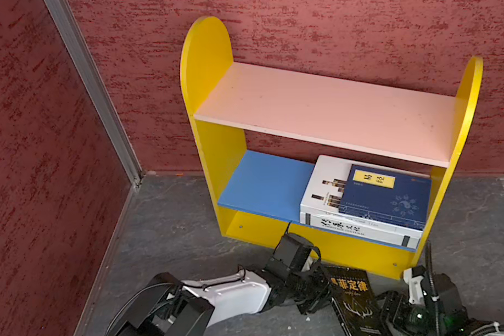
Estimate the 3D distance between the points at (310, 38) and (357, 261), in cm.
55.9
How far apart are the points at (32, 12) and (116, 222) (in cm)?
57.3
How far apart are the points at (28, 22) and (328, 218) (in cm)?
73.7
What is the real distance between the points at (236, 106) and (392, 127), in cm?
31.2
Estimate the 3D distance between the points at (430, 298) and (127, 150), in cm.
95.7
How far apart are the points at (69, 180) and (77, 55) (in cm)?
30.1
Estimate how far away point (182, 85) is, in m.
0.739
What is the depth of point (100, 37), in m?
0.950
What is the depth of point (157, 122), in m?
1.138
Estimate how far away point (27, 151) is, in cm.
80.0
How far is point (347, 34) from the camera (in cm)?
92.9
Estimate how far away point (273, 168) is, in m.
1.082
